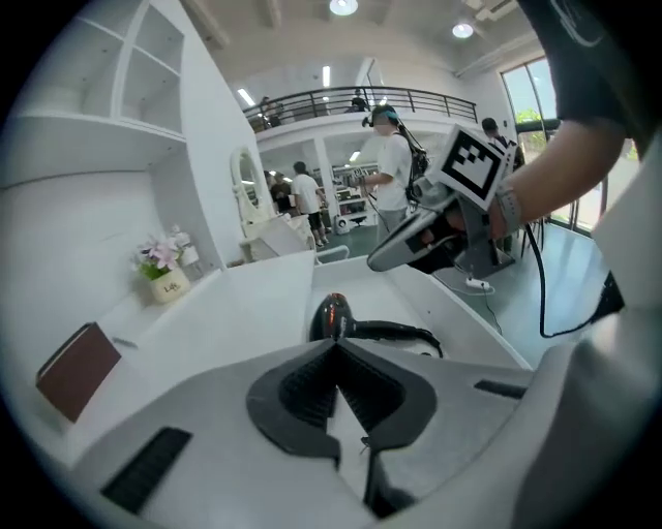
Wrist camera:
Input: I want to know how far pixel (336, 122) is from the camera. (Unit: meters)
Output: roughly 2.914 m
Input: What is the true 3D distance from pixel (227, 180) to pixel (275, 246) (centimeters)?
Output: roughly 90.4 cm
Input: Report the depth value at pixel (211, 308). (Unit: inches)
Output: roughly 11.8 in
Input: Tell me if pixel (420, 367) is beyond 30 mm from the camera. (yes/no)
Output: yes
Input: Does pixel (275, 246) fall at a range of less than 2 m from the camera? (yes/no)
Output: yes
